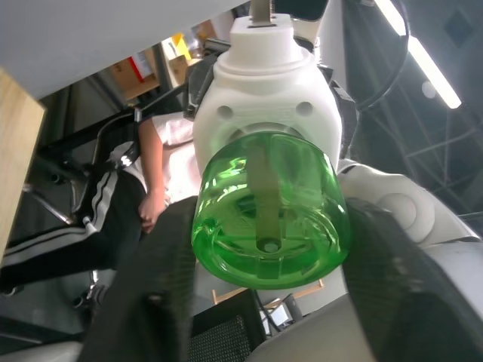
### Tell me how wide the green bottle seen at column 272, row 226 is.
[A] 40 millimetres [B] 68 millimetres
A

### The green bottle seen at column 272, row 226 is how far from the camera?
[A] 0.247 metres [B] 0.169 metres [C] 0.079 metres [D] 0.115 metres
C

